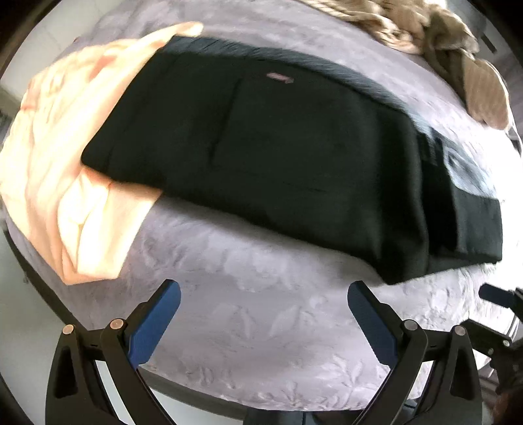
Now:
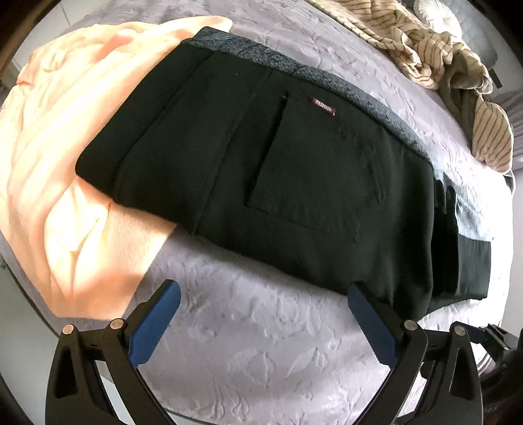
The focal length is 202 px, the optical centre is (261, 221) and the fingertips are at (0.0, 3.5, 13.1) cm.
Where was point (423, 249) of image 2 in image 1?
[411, 200]
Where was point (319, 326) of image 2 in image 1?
[299, 280]
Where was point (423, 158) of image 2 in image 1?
[396, 110]
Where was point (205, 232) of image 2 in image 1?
[183, 195]
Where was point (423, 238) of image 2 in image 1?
[409, 189]
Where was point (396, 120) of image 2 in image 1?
[359, 78]
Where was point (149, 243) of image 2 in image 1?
[139, 209]
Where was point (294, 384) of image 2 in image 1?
[280, 347]
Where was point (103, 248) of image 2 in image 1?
[105, 219]
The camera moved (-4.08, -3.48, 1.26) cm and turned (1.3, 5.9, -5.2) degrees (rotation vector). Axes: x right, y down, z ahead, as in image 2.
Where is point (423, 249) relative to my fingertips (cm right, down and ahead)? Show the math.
In image 1: (411, 200)
Lens distortion: too large to triangulate
Depth ≈ 16.0 cm
Right of the camera ≈ 17.1 cm
Down from the camera ≈ 2.9 cm
Offset = (right, down, depth) - fingertips = (17.1, 2.9, 16.0) - (0.0, 3.5, 13.1) = (17.1, -0.6, 2.9) cm
Between the fingers? no
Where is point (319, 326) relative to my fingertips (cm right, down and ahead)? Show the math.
In image 1: (299, 280)
Lens distortion: too large to triangulate
Depth ≈ 15.6 cm
Right of the camera ≈ 5.1 cm
Down from the camera ≈ 9.2 cm
Offset = (right, down, depth) - fingertips = (5.1, 9.2, 15.6) - (0.0, 3.5, 13.1) = (5.1, 5.7, 2.5) cm
Between the fingers? no
